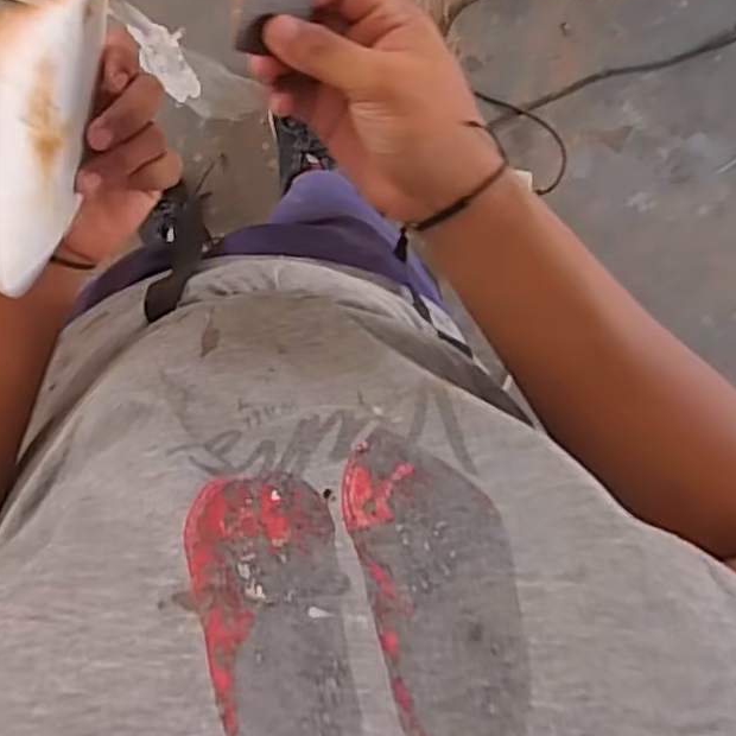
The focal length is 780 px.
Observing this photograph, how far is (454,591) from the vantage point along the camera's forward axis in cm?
25.0

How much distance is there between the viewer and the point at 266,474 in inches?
12.14

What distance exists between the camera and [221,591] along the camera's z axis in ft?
0.79

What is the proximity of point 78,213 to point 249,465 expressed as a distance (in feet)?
0.52

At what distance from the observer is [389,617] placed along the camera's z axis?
0.25 m

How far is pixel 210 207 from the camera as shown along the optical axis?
126.0cm

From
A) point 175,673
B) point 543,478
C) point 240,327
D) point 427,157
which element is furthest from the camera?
point 240,327

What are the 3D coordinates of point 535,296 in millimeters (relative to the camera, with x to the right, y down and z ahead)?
(73, -37, 366)

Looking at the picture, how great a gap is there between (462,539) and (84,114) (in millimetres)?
244

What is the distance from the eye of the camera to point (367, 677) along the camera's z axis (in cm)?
23.2

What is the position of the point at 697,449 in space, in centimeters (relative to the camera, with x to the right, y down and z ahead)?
(14.2, 2.8, 38.9)

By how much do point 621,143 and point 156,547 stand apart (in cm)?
132.5

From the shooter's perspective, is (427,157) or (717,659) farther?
(427,157)

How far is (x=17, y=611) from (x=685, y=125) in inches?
59.15

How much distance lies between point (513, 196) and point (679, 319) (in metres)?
1.28

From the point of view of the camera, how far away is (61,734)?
0.20m

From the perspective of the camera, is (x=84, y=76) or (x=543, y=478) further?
(x=84, y=76)

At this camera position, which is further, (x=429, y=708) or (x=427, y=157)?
(x=427, y=157)

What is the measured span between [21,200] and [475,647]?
0.707 ft

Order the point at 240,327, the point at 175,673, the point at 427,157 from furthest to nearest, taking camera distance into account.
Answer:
the point at 240,327
the point at 427,157
the point at 175,673

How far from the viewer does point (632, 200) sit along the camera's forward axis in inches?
54.69

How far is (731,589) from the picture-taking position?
266mm

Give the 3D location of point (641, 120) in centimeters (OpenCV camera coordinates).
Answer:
(48.4, -45.7, 140.3)
